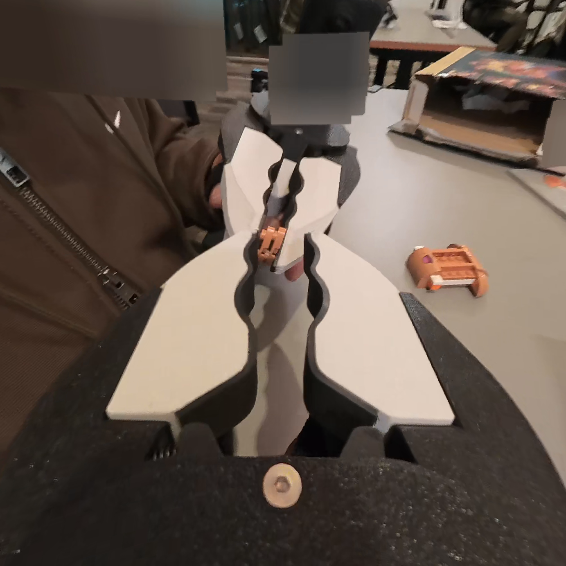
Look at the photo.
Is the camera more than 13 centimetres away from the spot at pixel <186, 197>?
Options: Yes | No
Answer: Yes
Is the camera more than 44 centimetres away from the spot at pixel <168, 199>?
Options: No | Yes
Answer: No
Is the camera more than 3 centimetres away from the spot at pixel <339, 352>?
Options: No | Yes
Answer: Yes
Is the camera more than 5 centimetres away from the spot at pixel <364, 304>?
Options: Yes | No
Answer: Yes
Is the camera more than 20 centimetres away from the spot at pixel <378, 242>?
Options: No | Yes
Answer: Yes
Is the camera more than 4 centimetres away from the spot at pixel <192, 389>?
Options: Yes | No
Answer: Yes
